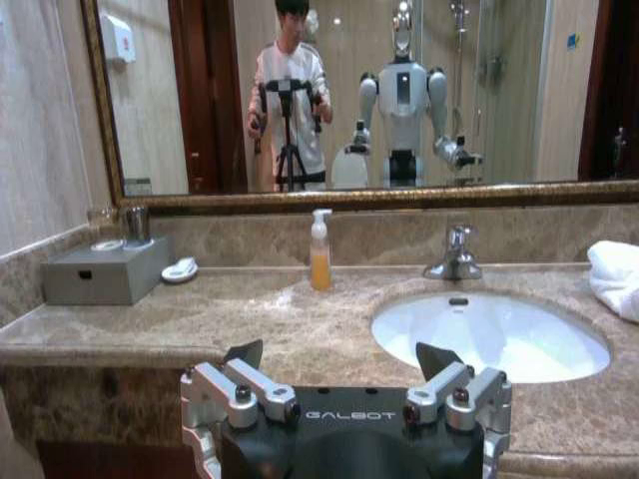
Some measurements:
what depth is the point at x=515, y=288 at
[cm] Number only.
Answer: 80.3
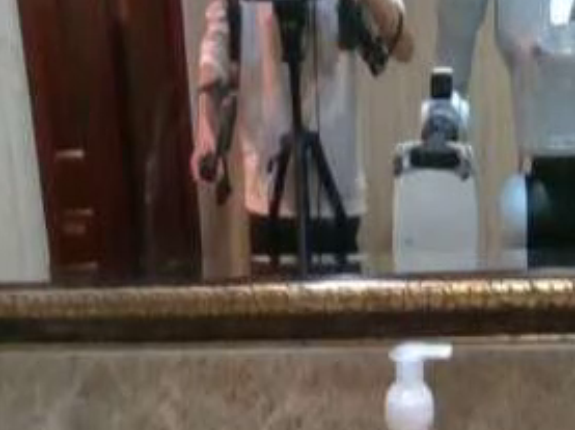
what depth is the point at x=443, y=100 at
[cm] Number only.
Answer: 115.1
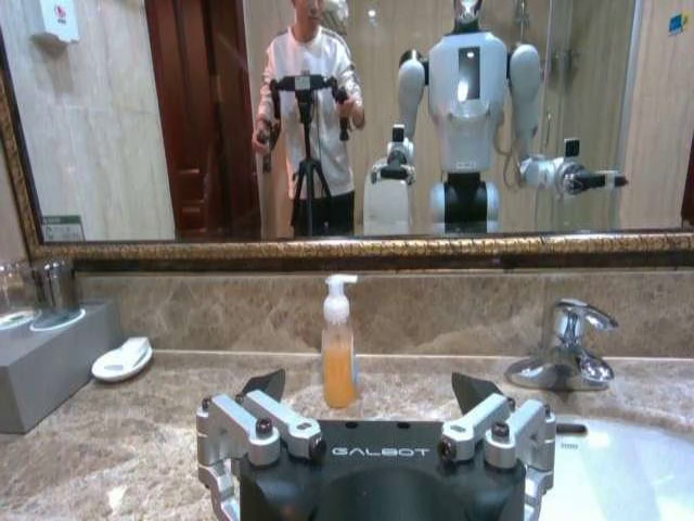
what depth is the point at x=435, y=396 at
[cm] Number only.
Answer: 56.0
